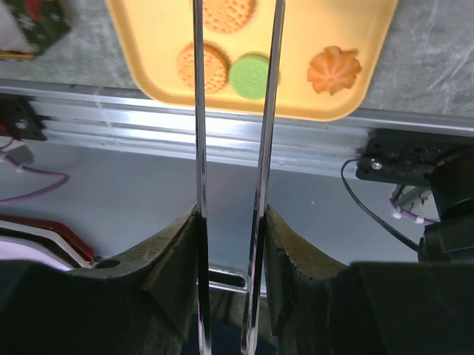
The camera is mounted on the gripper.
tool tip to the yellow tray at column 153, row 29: 19.9 centimetres
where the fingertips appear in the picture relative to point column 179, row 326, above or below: above
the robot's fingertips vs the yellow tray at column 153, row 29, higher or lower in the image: lower
